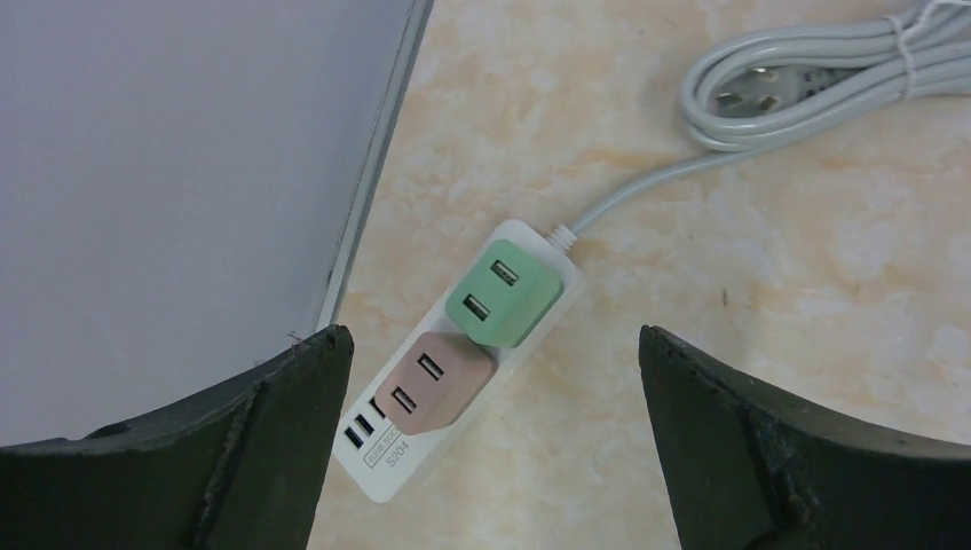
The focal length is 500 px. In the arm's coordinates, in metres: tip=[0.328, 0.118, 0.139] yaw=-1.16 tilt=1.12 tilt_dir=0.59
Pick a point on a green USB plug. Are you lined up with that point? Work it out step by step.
Green USB plug: pixel (500, 300)
Spot straight below the gripper: (569, 358)
Error right in the picture ≈ -0.012 m
Error up in the picture ≈ 0.018 m
Picture right, in the arm's axes = (cos(yaw), sin(yaw)) = (cos(-1.16), sin(-1.16)) = (0.399, -0.917)
Picture up, in the arm's axes = (-sin(yaw), cos(yaw)) = (0.917, 0.399)
Move = error right · picture right + error up · picture up = -0.012 · (0.399, -0.917) + 0.018 · (0.917, 0.399) = (0.012, 0.018) m
Goal = tip + move = (0.328, 0.118) + (0.012, 0.018) = (0.340, 0.136) m
Distance to move = √(0.012² + 0.018²) = 0.022 m
Lined up (within 0.02 m)? 0.022 ≥ 0.02, so no
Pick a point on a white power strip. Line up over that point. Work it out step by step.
White power strip: pixel (395, 457)
Spot straight below the gripper: (569, 358)
Error right in the picture ≈ -0.084 m
Error up in the picture ≈ -0.051 m
Picture right, in the arm's axes = (cos(yaw), sin(yaw)) = (cos(-1.16), sin(-1.16)) = (0.399, -0.917)
Picture up, in the arm's axes = (-sin(yaw), cos(yaw)) = (0.917, 0.399)
Move = error right · picture right + error up · picture up = -0.084 · (0.399, -0.917) + (-0.051) · (0.917, 0.399) = (-0.080, 0.057) m
Goal = tip + move = (0.328, 0.118) + (-0.080, 0.057) = (0.248, 0.175) m
Distance to move = √((-0.080)² + 0.057²) = 0.098 m
Lined up already (within 0.02 m)? 0.098 ≥ 0.02, so no
